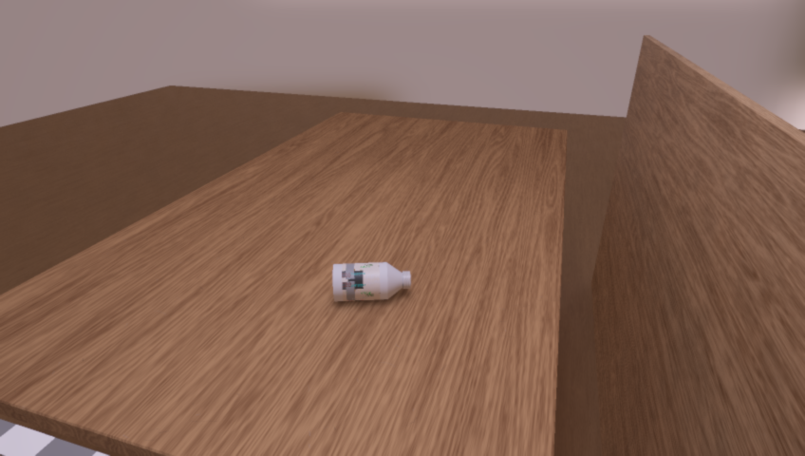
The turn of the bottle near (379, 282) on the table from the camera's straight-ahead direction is 86 deg.
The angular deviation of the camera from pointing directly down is 63 deg.
